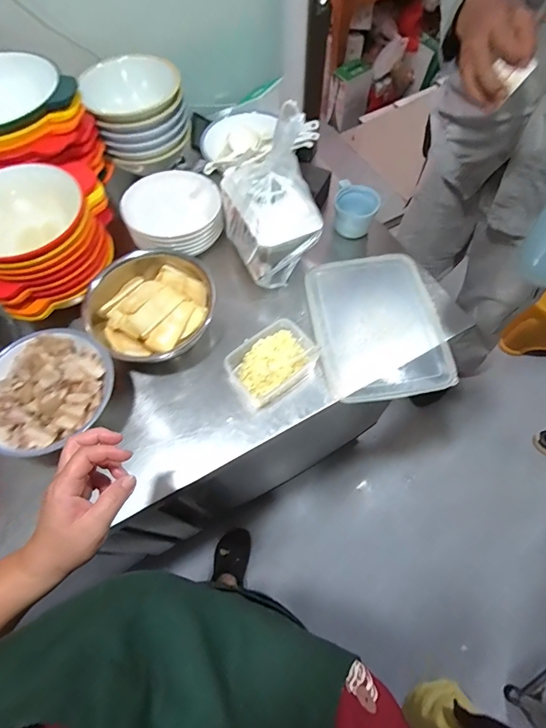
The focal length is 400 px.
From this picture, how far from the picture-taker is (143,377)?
2.210 feet

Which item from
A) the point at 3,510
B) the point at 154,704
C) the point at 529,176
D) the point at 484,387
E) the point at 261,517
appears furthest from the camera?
the point at 484,387

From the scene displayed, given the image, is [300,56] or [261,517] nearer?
[300,56]

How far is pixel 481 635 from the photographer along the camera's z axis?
1143 millimetres

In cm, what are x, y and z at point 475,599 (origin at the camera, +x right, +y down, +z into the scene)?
(60.6, 70.4, 118.8)

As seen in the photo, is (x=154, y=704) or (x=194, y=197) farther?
(x=194, y=197)

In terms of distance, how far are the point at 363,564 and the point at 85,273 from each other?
3.832ft

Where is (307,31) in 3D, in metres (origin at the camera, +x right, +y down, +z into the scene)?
(0.083, -0.806, 0.961)

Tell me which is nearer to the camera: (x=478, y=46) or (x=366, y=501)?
(x=478, y=46)

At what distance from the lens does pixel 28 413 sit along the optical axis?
579 mm

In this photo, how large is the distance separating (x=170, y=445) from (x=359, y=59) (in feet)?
7.55

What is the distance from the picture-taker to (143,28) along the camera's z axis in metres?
0.90

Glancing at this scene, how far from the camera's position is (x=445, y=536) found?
1.28 metres

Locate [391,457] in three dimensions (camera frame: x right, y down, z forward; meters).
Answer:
(0.413, 0.325, 1.385)

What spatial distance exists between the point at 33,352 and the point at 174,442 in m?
0.25

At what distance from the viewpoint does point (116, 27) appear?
2.839 ft

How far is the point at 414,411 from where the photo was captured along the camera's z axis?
4.779 ft

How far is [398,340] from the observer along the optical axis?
2.277 ft

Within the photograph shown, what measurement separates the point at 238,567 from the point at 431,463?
2.393 feet

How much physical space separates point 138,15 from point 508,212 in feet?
2.98

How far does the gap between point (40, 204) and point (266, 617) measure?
0.69 meters

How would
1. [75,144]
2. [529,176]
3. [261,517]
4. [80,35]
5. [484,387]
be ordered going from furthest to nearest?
[484,387] → [261,517] → [80,35] → [529,176] → [75,144]

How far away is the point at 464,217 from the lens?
964 mm
